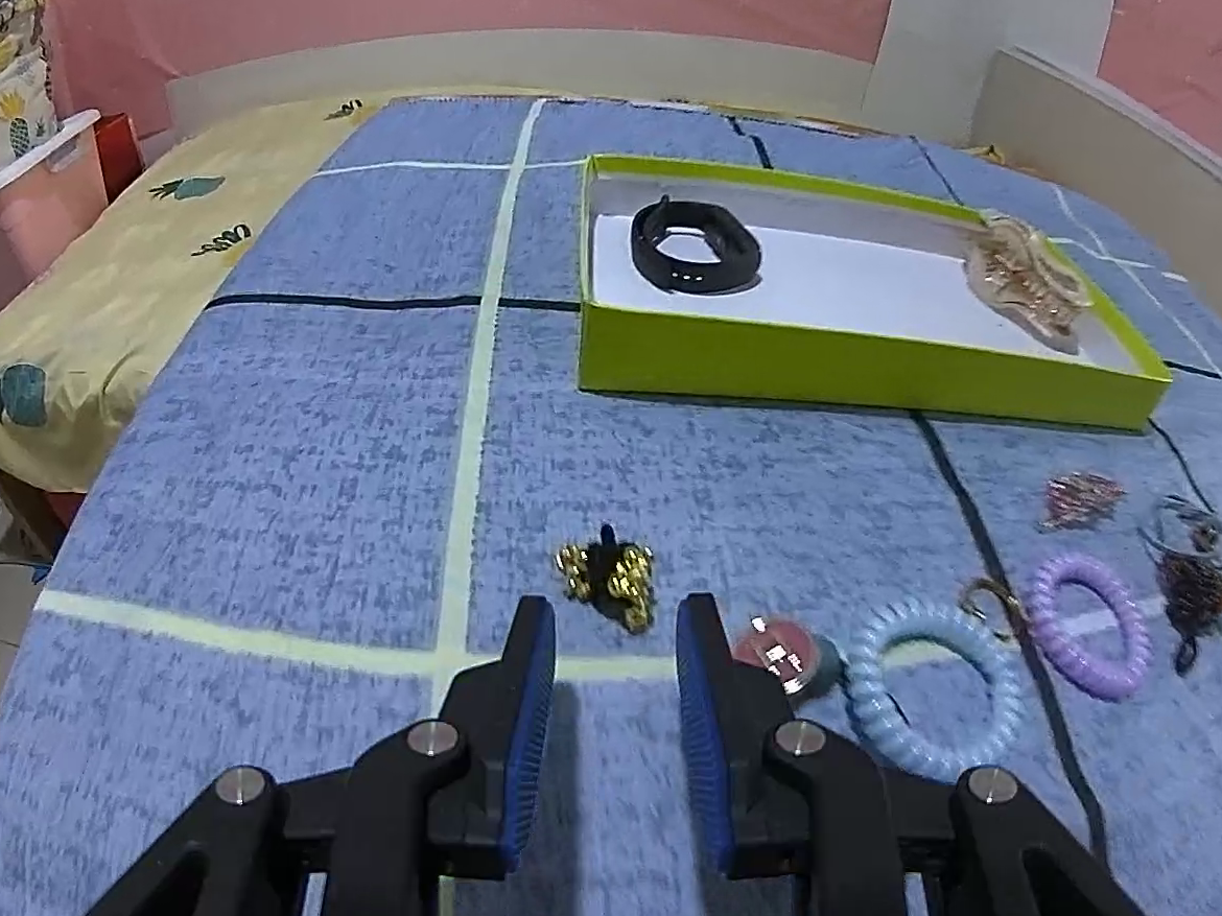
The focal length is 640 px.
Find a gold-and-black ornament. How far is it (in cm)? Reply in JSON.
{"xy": [609, 572], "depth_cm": 15.4}
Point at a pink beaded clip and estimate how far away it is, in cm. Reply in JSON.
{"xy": [1082, 499], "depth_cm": 19.1}
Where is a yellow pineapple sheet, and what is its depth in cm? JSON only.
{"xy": [132, 264], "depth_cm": 74.4}
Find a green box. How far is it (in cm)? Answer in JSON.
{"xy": [831, 363], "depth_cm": 20.7}
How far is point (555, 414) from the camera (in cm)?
20.8
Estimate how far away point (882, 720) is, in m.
0.130
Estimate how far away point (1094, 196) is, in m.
0.910
